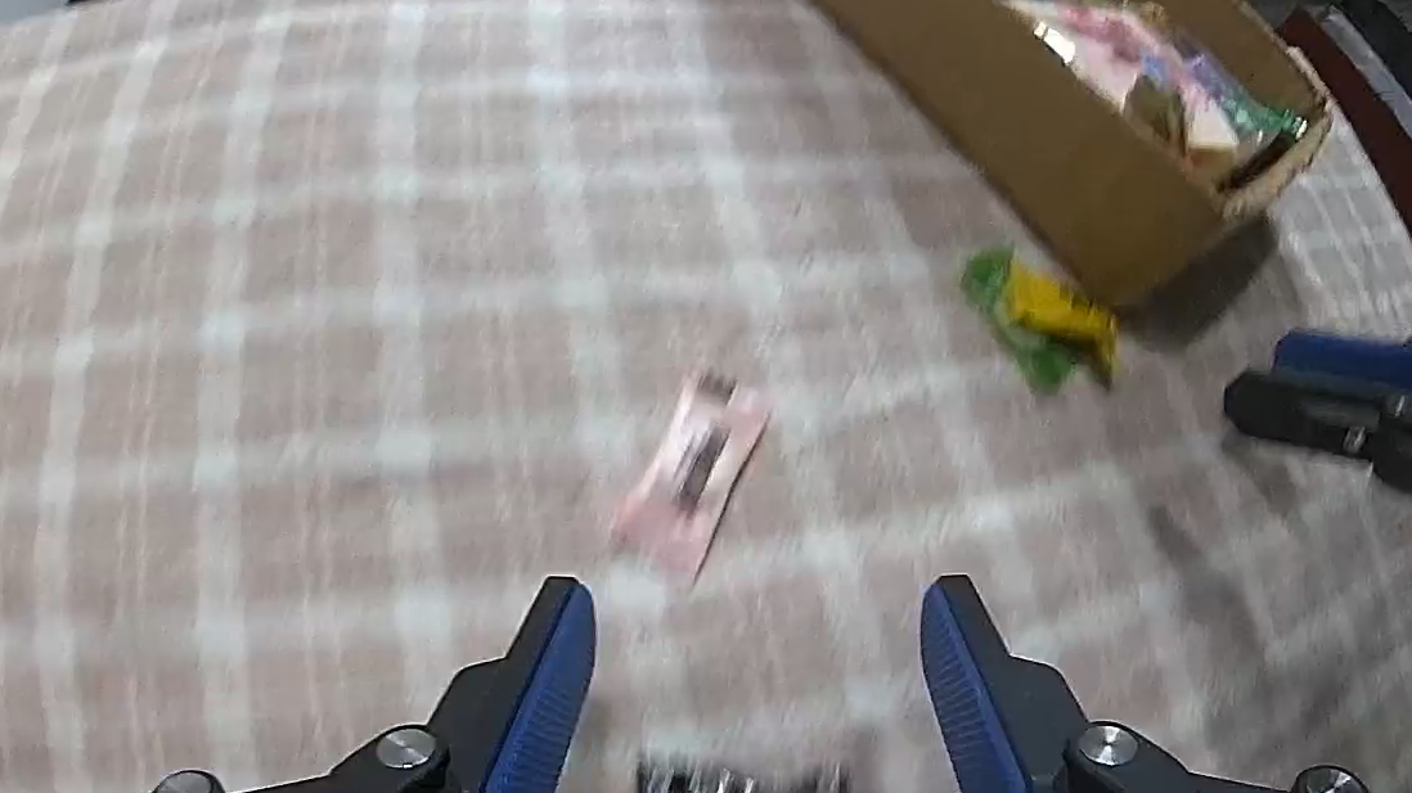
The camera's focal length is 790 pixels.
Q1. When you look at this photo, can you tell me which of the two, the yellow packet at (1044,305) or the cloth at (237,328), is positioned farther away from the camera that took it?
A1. the yellow packet

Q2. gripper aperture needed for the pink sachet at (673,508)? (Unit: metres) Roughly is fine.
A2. approximately 0.02 metres

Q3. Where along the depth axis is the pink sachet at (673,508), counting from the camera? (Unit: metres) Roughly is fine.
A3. approximately 0.18 metres

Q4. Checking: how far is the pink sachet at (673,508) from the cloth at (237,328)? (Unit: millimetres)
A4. approximately 121 millimetres

